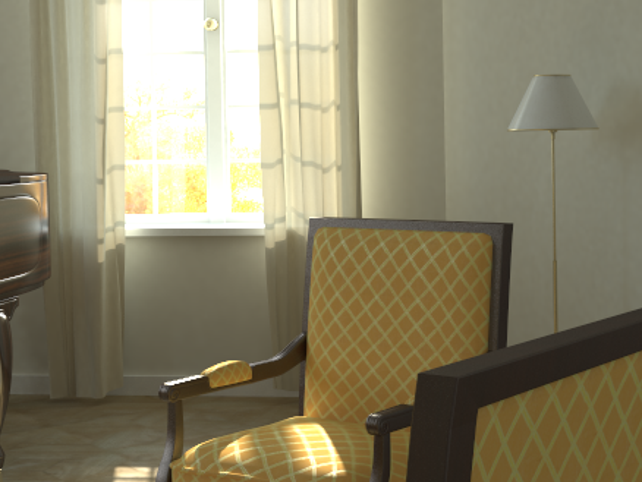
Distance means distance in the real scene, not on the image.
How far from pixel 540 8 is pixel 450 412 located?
4.73 m

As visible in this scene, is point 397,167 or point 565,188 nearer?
point 565,188

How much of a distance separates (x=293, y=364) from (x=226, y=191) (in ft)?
11.1

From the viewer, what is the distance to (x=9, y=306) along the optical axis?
506 centimetres

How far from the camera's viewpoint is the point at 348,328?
11.7 feet

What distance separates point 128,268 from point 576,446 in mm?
5406

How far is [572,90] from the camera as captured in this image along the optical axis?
5.22 meters

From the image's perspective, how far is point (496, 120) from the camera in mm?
6074

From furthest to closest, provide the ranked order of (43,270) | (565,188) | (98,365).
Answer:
(98,365) > (565,188) > (43,270)

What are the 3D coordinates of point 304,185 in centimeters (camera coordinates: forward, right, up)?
(640, -8, 27)

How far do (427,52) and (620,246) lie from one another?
153 cm

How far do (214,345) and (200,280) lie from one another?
1.11ft

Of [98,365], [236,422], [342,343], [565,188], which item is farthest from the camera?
[98,365]

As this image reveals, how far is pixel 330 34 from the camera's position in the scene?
6.32m

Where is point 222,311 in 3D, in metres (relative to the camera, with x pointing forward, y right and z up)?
(6.71, -0.50, -0.35)

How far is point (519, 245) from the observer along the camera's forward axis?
236 inches

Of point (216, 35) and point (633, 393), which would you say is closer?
point (633, 393)

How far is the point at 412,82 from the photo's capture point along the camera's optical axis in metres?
6.41

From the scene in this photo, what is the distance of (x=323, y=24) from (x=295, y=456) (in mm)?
3527

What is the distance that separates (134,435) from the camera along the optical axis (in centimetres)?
591

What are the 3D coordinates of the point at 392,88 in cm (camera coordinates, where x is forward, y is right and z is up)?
(643, 35, 76)

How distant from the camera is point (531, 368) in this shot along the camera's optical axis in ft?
4.57
